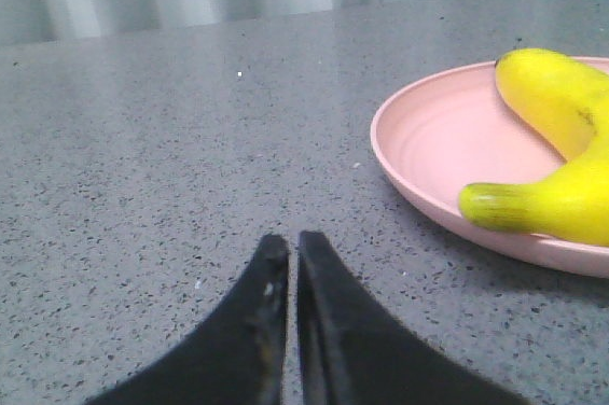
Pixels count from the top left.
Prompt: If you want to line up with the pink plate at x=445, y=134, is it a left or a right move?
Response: right

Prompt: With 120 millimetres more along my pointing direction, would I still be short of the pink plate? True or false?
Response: true

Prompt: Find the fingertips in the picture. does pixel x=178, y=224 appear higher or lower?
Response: higher

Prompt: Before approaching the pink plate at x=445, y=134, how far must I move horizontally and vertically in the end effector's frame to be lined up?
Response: right 96 millimetres, then down 33 millimetres

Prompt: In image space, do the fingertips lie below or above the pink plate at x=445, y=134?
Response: below

